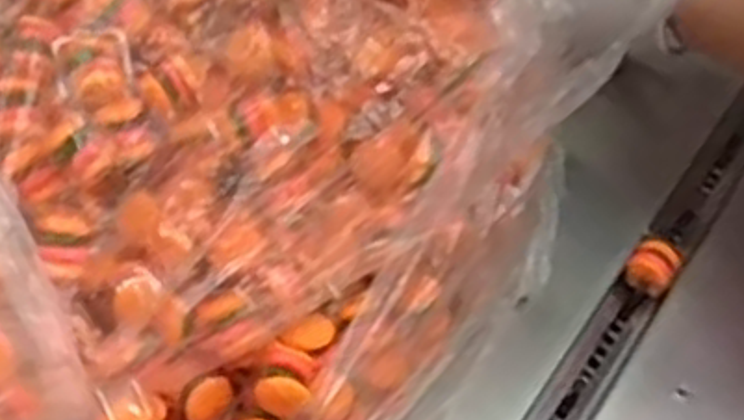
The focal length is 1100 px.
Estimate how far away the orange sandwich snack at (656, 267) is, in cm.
76.8
